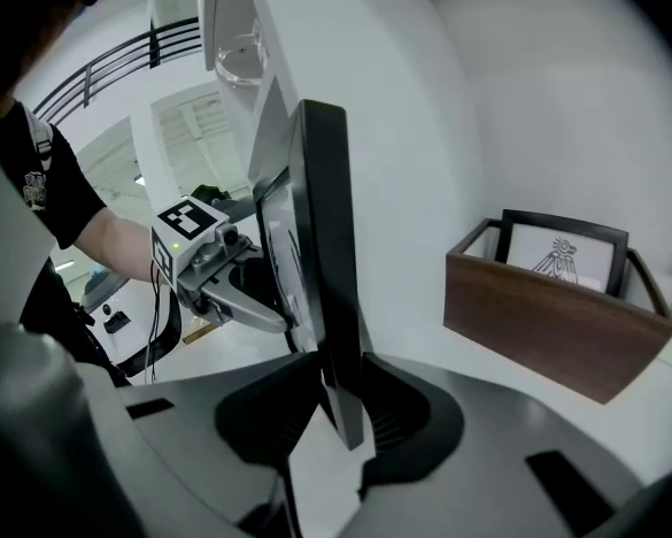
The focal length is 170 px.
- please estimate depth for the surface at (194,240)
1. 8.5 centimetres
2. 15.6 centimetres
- 2
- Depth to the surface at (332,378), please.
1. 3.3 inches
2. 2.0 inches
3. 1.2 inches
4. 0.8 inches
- 1
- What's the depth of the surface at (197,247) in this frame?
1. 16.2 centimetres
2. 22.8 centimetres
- 1
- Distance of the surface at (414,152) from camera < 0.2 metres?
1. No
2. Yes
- 2
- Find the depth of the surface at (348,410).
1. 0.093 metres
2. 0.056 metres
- 1
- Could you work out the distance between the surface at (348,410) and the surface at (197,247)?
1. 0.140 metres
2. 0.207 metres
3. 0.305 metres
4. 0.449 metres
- 2
